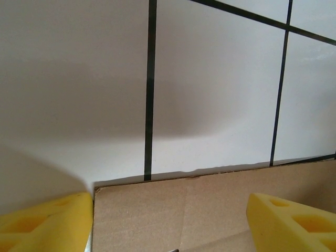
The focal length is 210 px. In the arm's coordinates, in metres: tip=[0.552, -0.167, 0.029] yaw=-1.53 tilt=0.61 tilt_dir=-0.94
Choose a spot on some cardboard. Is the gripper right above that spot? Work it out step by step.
Cardboard: pixel (210, 210)
Going straight down, the gripper lands at: (153, 188)
Gap right in the image ≈ 0.039 m
Gap up in the image ≈ -0.023 m
Image right, in the arm's axes = (cos(yaw), sin(yaw)) = (cos(-1.53), sin(-1.53)) = (0.041, -0.999)
Image up, in the arm's axes = (-sin(yaw), cos(yaw)) = (0.999, 0.041)
Move = gap right × image right + gap up × image up = 0.039 × (0.041, -0.999) + (-0.023) × (0.999, 0.041) = (-0.021, -0.040) m
New position = tip + move = (0.552, -0.167) + (-0.021, -0.040) = (0.531, -0.207) m
Length of the move = √((-0.021)² + (-0.040)²) = 0.045 m
Lined up (within 0.02 m)? 0.045 ≥ 0.02, so no
